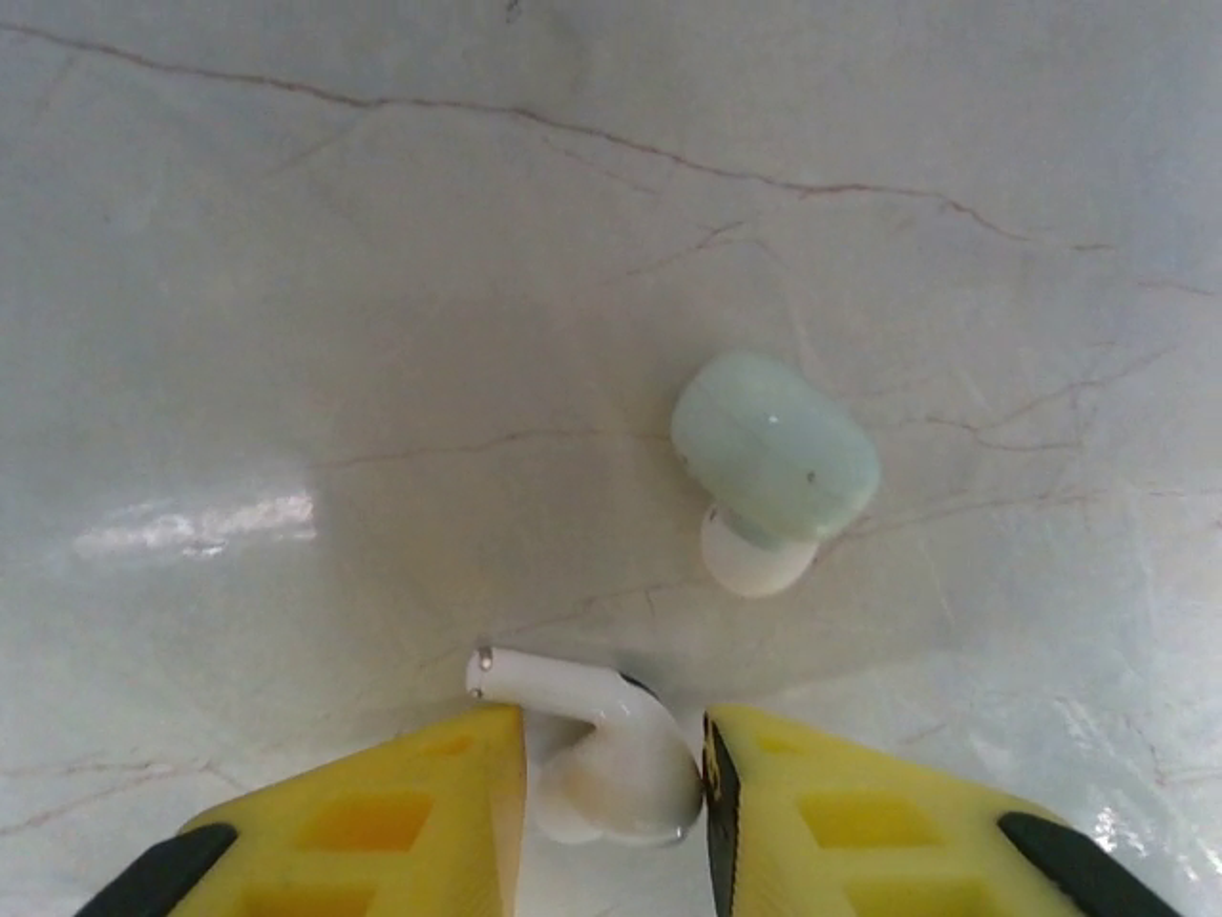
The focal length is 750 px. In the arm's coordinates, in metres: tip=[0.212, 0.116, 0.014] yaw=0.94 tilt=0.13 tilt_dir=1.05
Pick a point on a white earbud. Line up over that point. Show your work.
White earbud: at (615, 768)
Where the gripper would land: (614, 744)
Gap right in the picture ≈ 0.000 m
Gap up in the picture ≈ -0.001 m
Picture right, in the arm's axes = (cos(yaw), sin(yaw)) = (cos(0.94), sin(0.94)) = (0.590, 0.808)
Picture up, in the arm's axes = (-sin(yaw), cos(yaw)) = (-0.808, 0.590)
Move = gap right × picture right + gap up × picture up = 0.000 × (0.590, 0.808) + (-0.001) × (-0.808, 0.590) = (0.001, -0.001) m
Target = tip + move = (0.212, 0.116) + (0.001, -0.001) = (0.213, 0.115) m
Distance to move = √(0.001² + (-0.001)²) = 0.001 m
Lined up before moving (within 0.02 m)? 0.001 < 0.02, so yes
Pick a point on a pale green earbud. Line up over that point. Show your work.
Pale green earbud: at (774, 459)
Where the gripper would land: (614, 744)
Gap right in the picture ≈ 0.015 m
Gap up in the picture ≈ 0.041 m
Picture right, in the arm's axes = (cos(yaw), sin(yaw)) = (cos(0.94), sin(0.94)) = (0.590, 0.808)
Picture up, in the arm's axes = (-sin(yaw), cos(yaw)) = (-0.808, 0.590)
Move = gap right × picture right + gap up × picture up = 0.015 × (0.590, 0.808) + 0.041 × (-0.808, 0.590) = (-0.024, 0.036) m
Target = tip + move = (0.212, 0.116) + (-0.024, 0.036) = (0.188, 0.152) m
Distance to move = √((-0.024)² + 0.036²) = 0.043 m
Lined up before moving (within 0.02 m)? 0.043 ≥ 0.02, so no
